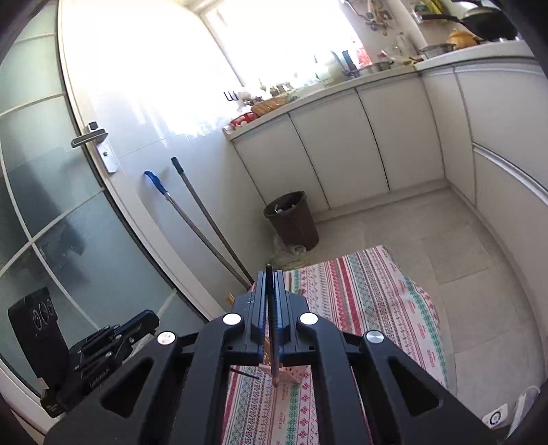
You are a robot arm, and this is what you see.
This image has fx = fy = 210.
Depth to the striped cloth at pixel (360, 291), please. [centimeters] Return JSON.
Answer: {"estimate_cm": 49.4}
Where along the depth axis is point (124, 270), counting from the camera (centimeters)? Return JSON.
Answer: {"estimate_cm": 45.2}
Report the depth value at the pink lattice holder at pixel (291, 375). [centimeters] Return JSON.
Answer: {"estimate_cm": 33.8}
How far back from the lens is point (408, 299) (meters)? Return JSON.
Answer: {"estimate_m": 0.400}
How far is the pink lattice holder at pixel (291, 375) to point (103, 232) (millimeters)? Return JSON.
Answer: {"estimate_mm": 551}
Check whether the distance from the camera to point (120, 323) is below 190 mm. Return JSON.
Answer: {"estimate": false}
